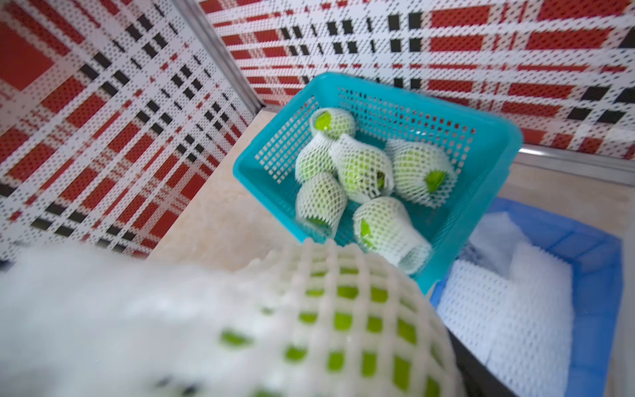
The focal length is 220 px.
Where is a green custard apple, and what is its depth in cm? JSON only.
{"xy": [422, 166], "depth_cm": 31.1}
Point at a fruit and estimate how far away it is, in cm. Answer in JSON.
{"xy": [331, 121], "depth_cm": 40.1}
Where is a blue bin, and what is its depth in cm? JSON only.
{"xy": [580, 244], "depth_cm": 23.7}
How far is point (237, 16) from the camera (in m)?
0.465
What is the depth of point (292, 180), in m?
0.459
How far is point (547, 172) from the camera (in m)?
0.334
